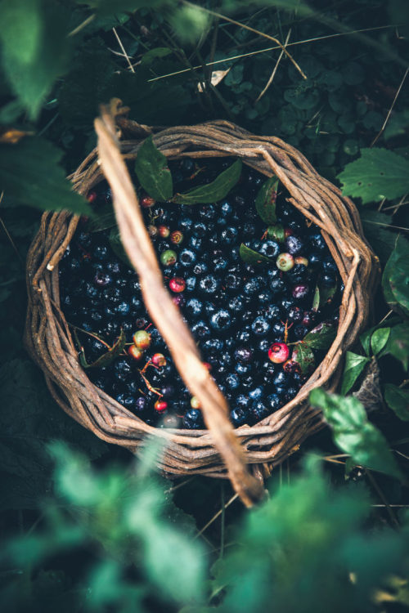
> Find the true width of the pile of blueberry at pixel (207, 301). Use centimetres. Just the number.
19.5
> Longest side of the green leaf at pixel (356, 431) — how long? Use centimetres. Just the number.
6.7
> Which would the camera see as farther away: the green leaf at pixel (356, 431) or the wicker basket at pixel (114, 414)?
wicker basket
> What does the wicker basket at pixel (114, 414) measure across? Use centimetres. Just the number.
23.7
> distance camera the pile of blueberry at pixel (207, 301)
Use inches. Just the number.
15.5
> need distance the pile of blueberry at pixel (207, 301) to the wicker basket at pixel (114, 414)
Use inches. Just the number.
4.1
